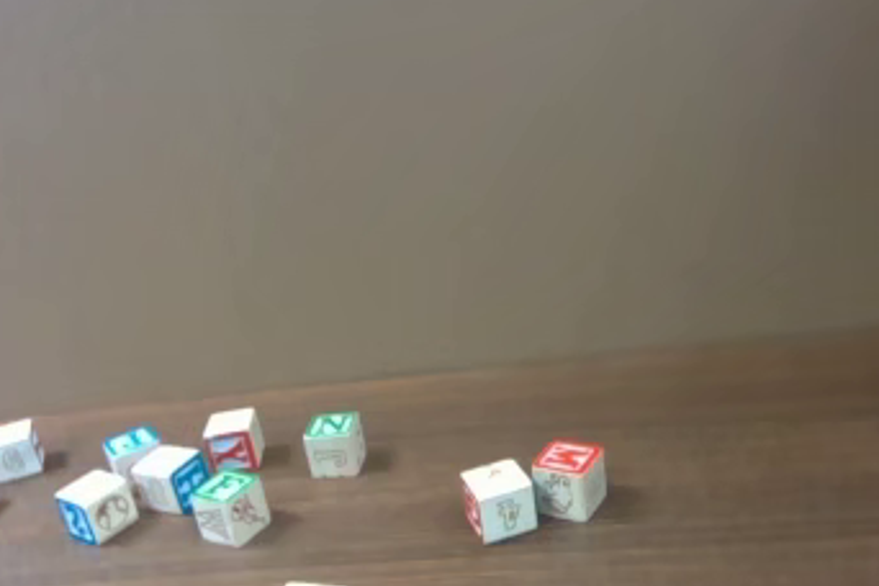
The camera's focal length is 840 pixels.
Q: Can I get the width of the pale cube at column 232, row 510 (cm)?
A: About 4.0cm.
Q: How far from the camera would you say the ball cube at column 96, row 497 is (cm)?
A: About 47.6cm.
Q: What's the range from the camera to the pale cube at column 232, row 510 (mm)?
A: About 453mm.
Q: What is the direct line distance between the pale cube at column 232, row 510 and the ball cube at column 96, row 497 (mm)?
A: About 88mm.
